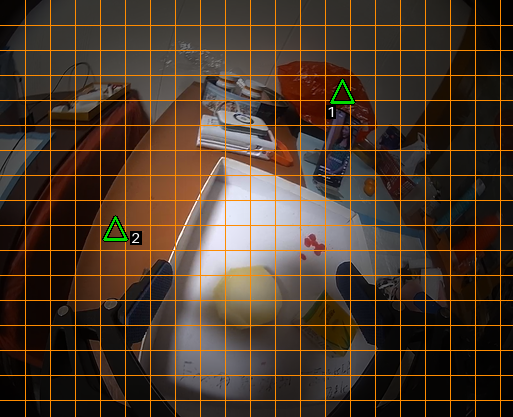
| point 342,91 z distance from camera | 44.2 cm. |
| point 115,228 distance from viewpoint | 18.6 cm. |
